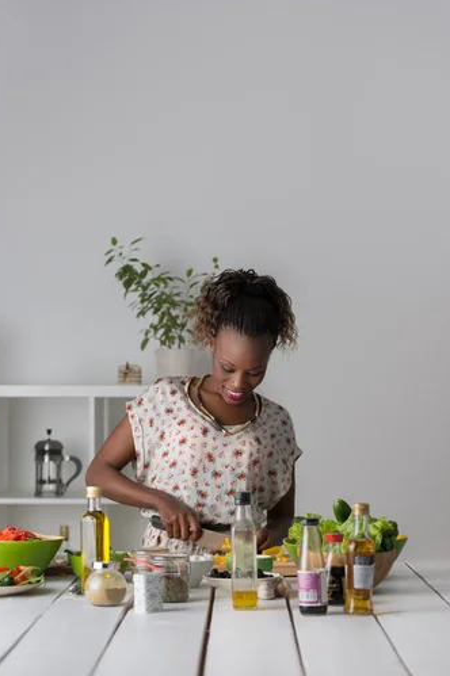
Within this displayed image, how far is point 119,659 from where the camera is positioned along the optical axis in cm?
165

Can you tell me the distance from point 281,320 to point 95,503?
31.4 inches

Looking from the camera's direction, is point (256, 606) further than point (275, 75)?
No

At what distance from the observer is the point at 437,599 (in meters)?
2.19

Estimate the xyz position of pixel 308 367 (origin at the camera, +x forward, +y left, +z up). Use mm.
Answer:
(4476, -328, -117)

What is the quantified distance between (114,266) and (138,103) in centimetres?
67

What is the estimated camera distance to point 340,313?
448 centimetres

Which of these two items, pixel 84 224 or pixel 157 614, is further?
pixel 84 224

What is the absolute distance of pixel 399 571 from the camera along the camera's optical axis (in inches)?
103

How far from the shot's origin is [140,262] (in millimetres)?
4397

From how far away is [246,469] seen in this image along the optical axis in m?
2.72

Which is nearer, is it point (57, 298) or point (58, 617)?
point (58, 617)

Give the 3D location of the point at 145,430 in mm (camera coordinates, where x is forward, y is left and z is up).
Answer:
(2824, 197, -229)

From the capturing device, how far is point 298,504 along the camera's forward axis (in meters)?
4.44

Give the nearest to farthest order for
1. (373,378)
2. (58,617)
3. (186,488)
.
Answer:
(58,617) < (186,488) < (373,378)

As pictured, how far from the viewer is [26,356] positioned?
4506 millimetres

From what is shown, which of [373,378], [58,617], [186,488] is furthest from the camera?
[373,378]

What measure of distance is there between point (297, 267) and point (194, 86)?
85 cm

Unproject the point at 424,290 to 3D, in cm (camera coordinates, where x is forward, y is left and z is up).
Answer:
(448, -79, 19)

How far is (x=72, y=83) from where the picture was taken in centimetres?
456

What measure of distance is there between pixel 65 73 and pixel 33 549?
2.71 metres

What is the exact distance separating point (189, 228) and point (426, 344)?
1.04 meters

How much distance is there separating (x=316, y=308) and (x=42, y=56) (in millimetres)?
1503
